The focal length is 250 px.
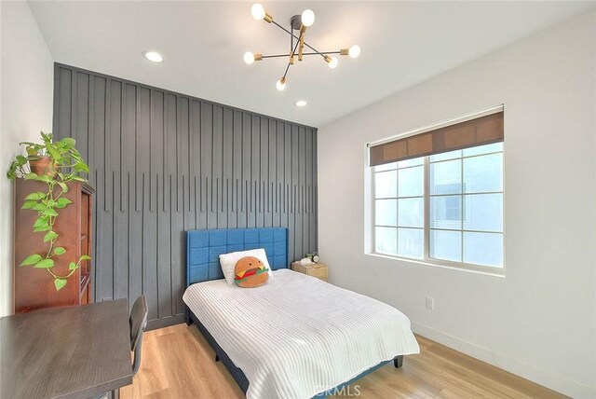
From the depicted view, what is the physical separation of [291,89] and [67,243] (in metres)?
2.43

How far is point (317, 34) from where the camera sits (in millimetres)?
1984

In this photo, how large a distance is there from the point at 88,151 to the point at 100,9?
1347mm

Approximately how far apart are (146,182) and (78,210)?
3.95 feet

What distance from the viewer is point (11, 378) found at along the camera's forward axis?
0.87m

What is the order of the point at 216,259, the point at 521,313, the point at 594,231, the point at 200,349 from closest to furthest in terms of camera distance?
the point at 594,231 < the point at 521,313 < the point at 200,349 < the point at 216,259

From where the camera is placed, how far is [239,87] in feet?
9.30

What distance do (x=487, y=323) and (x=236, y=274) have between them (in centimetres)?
246

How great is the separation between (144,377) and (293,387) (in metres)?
1.37

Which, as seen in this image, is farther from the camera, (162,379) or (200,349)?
(200,349)

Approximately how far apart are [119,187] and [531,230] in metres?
3.78

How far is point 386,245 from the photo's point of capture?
130 inches

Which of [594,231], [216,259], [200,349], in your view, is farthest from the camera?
[216,259]

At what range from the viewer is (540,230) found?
1.97 metres

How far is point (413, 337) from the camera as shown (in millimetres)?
2125

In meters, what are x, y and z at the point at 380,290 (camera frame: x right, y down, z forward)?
(1.02, 1.12, 3.15)

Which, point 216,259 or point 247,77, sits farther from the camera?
point 216,259

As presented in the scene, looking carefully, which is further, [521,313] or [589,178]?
[521,313]

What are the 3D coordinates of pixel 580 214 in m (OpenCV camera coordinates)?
(1.98, 0.11, 1.79)

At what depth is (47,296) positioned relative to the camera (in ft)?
5.07

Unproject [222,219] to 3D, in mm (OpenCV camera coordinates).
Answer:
(-981, 259, 3297)

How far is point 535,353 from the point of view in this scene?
6.49 feet

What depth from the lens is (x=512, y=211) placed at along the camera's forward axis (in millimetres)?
2119
